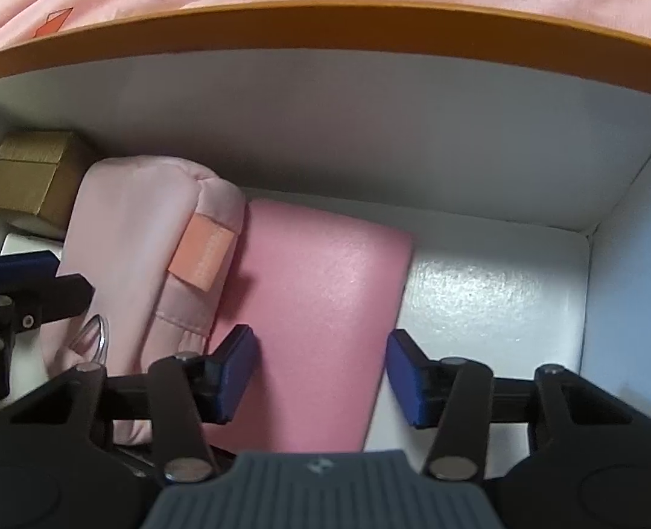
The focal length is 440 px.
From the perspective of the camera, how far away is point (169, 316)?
15.2cm

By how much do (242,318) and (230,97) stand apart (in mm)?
81

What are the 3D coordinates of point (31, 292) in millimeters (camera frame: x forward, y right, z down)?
(137, -105, 12)

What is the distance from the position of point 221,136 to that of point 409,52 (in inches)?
3.40

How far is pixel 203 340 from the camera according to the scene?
0.537 ft

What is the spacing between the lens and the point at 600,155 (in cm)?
11.6

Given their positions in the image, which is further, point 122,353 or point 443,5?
point 122,353

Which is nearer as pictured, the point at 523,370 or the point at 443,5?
the point at 443,5

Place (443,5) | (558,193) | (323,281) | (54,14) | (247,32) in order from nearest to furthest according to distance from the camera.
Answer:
(443,5)
(247,32)
(558,193)
(323,281)
(54,14)

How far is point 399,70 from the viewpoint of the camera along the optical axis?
0.107 metres

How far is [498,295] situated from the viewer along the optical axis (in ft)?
0.557

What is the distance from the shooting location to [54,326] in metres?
0.170

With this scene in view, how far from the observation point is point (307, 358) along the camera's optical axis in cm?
16.4

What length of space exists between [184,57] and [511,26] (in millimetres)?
91

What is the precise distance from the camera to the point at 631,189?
126 mm

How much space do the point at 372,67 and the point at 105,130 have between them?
0.127 m

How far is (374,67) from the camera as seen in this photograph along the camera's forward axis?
10.8 cm

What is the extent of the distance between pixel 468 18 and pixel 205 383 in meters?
0.103

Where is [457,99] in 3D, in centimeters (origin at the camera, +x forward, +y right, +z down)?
(11.2, 3.5, -4.4)

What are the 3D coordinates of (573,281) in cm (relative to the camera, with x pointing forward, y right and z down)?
(16.3, 10.0, 0.8)

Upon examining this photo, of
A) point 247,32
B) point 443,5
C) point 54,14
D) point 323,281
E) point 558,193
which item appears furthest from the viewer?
point 54,14

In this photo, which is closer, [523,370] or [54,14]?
[523,370]

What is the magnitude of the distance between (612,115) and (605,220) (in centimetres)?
6.7
